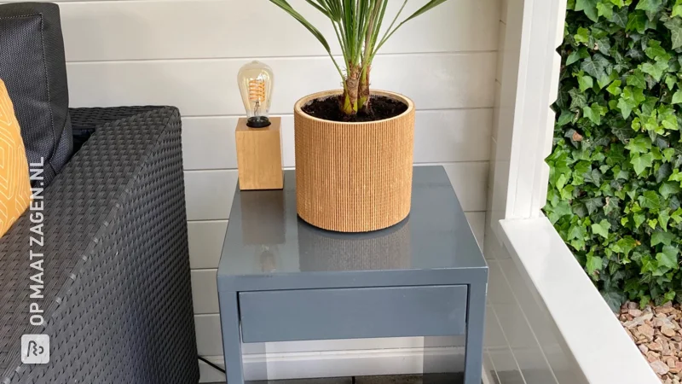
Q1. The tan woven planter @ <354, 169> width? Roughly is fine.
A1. The tan woven planter @ <354, 169> is roughly 0.2 metres across.

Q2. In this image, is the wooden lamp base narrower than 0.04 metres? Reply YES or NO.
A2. NO

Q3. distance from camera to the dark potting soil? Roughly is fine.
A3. The camera is separated from the dark potting soil by 1.7 metres.

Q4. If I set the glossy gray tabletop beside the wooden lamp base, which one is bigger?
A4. By real-world size, the winner out of the glossy gray tabletop and the wooden lamp base is the glossy gray tabletop.

